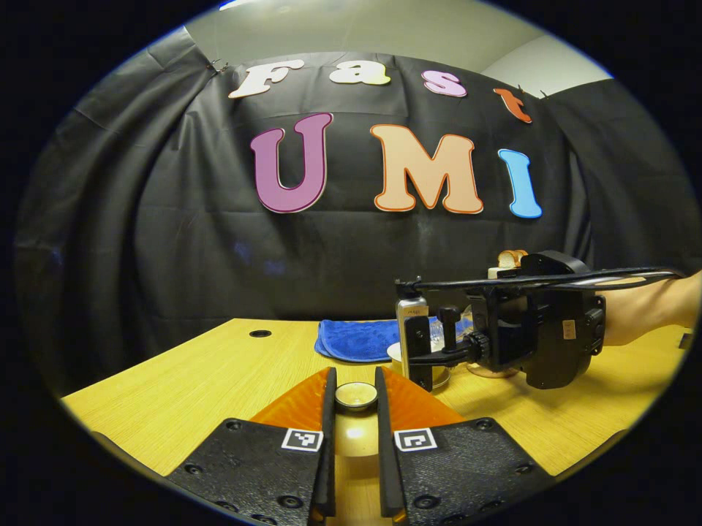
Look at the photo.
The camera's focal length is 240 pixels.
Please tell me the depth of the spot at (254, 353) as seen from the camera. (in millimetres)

369 millimetres

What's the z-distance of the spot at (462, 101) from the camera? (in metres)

0.581 metres

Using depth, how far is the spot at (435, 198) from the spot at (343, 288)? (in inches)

14.6 inches

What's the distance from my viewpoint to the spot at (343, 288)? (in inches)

24.4 inches

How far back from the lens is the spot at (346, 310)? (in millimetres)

631 millimetres

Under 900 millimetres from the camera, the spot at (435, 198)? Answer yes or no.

yes

